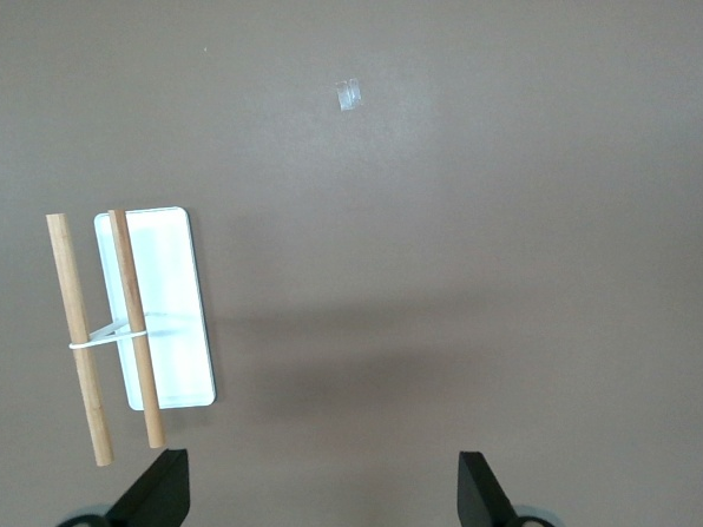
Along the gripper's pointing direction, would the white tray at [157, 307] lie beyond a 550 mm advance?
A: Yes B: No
B
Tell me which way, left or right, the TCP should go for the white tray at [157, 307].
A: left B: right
A
